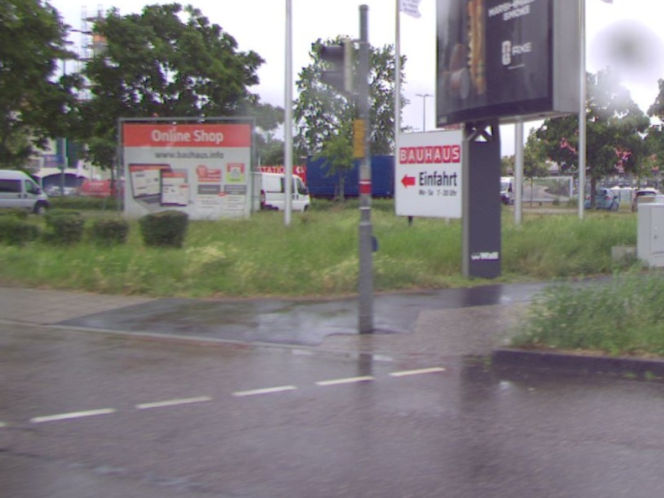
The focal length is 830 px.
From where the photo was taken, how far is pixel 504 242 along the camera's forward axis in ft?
48.8

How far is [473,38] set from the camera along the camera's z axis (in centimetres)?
1324

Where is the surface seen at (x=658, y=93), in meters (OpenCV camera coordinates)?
(12.17, -5.58, 29.46)

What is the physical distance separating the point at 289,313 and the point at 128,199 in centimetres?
1515

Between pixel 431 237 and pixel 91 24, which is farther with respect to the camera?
pixel 91 24

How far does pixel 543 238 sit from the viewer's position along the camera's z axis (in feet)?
49.0

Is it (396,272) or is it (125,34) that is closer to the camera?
(396,272)

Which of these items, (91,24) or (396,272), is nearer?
(396,272)

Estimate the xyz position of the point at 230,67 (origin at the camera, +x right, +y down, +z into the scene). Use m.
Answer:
(-3.84, -6.77, 33.24)

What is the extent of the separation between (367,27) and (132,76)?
24651 millimetres

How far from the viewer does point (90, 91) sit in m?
37.0

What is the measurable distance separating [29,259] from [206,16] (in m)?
23.7

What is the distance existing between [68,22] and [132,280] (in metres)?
24.3

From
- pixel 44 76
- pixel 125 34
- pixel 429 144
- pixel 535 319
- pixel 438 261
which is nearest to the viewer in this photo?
pixel 535 319

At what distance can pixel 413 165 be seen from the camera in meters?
20.5

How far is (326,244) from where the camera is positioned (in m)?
14.7

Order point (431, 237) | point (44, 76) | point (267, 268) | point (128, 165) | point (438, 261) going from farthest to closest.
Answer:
point (44, 76), point (128, 165), point (431, 237), point (438, 261), point (267, 268)

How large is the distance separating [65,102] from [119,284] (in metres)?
25.3

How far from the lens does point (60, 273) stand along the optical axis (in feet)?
42.3

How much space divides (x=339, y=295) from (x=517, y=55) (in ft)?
13.9

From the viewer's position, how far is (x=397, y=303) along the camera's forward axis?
418 inches

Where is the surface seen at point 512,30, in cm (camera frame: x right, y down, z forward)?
(270, -316, 1215)

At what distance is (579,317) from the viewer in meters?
7.80
